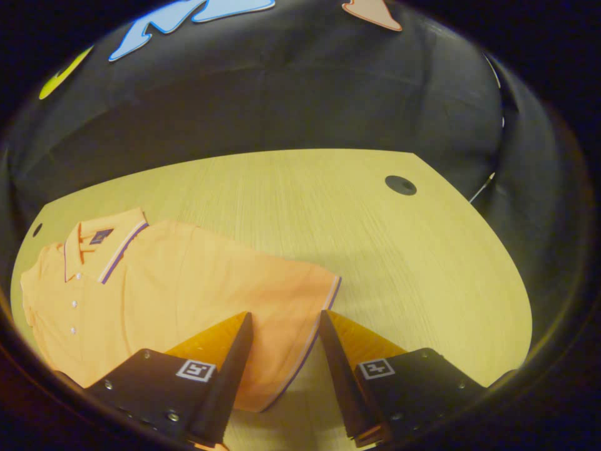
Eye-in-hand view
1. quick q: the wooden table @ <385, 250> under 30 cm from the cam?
yes
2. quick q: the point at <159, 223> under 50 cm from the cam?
yes
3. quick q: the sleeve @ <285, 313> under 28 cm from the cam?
yes
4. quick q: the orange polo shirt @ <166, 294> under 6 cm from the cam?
no
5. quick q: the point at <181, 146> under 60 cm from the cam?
yes
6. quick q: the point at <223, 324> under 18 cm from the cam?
yes
